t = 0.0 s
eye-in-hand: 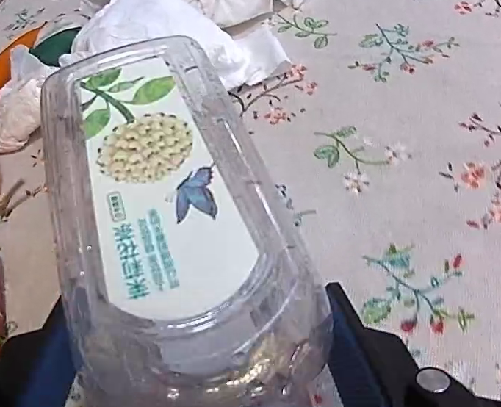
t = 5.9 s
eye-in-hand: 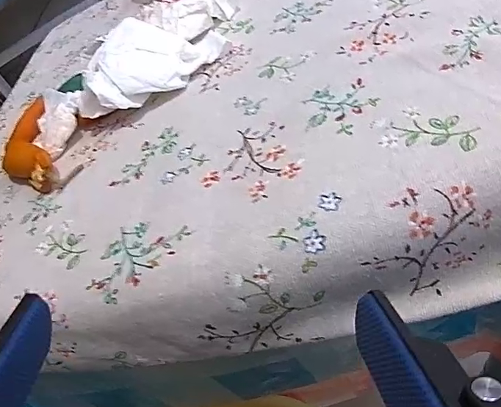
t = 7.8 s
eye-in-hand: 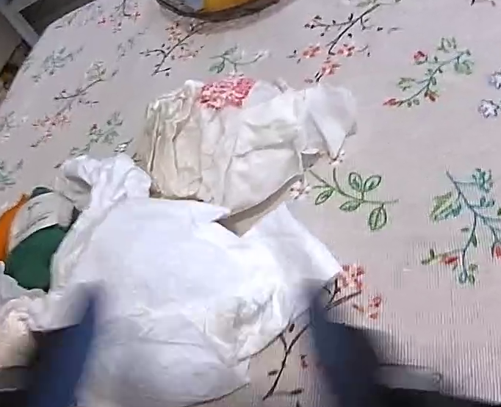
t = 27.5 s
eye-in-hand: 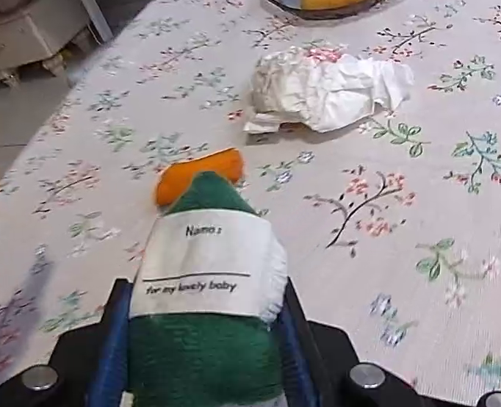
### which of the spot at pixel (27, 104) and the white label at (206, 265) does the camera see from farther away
The spot at pixel (27, 104)

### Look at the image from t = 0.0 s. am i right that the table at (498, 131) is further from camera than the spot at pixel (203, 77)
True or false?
True

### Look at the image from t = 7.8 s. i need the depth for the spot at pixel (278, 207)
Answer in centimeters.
17.0 cm

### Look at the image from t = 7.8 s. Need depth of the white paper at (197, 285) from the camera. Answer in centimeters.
14.3 cm

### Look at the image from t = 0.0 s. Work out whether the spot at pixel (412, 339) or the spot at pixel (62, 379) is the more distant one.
The spot at pixel (412, 339)

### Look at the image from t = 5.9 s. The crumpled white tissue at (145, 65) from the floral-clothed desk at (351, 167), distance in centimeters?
17.3 cm

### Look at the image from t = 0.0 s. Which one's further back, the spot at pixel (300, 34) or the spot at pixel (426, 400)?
The spot at pixel (300, 34)

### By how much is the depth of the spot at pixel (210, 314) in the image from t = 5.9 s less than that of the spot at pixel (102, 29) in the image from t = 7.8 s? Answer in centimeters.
15.9 cm

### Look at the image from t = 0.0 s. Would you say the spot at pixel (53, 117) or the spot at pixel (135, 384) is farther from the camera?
The spot at pixel (53, 117)

